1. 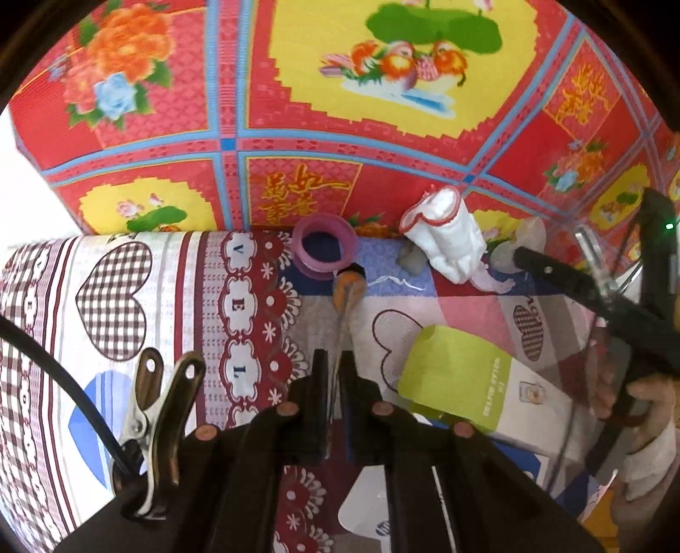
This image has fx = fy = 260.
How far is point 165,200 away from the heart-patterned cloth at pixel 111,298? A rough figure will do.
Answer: about 8 centimeters
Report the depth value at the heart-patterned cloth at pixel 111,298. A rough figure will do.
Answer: about 13 centimeters
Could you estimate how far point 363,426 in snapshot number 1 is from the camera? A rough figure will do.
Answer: about 8 centimeters
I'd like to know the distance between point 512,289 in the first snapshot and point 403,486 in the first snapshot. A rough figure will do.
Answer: about 25 centimeters
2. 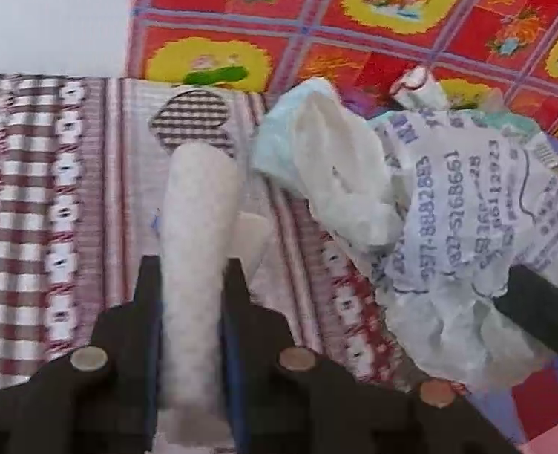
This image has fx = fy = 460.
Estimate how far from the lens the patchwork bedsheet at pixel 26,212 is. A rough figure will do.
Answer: about 29 centimeters
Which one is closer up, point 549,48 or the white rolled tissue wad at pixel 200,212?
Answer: the white rolled tissue wad at pixel 200,212
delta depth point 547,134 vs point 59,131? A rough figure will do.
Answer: about 25 centimeters
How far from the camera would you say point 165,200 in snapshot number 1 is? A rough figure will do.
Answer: about 14 centimeters
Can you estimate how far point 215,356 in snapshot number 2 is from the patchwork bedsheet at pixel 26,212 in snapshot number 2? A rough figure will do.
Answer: about 25 centimeters
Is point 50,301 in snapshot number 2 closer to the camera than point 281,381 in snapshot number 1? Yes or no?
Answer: no
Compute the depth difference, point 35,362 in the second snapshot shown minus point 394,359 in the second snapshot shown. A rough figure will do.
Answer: about -9 centimeters
